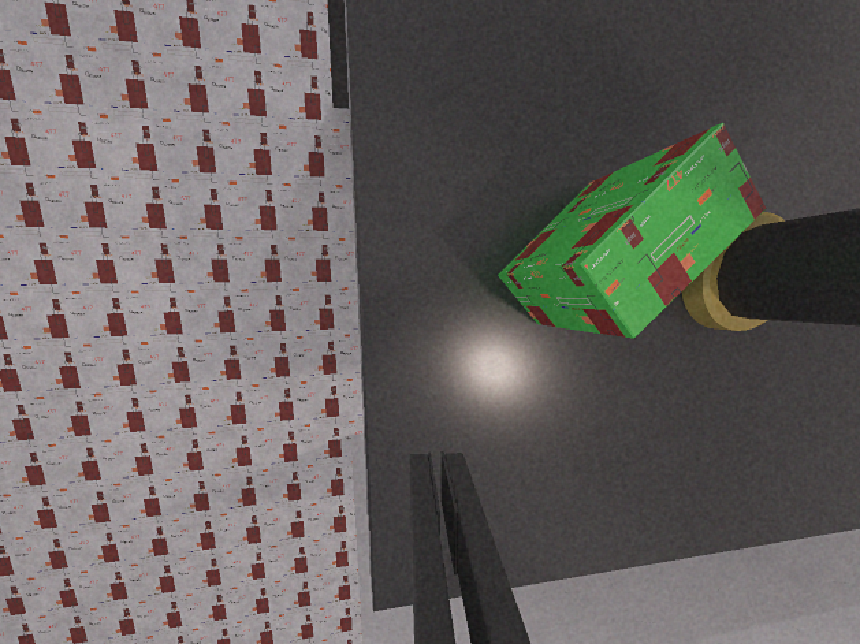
Question: TCP to the box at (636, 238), side/vertical/depth components?
Answer: Right: 100 mm / up: 88 mm / forward: 64 mm.

Question: Tell me the sideways distance I'd have to cover to line up with the surface at (553, 434).
Answer: Right: 114 mm.

Question: what's the forward distance to the surface at (584, 131) from the fingertips along the approach axis
Answer: About 163 mm.

Question: How far above or below the gripper's pointing line does the surface at (572, 486) sit in the in-hand camera?
Answer: Down: 105 mm.

Question: Which way should you move, and how far in each direction, so you point directly at the surface at (584, 131)?
Answer: Right: 116 mm / up: 171 mm.

Question: What is the distance between the camera and the surface at (553, 434)?
Answer: About 289 mm.

Question: What is the projected distance from the fingertips to the surface at (572, 486) along the approach direction?
Answer: About 159 mm.

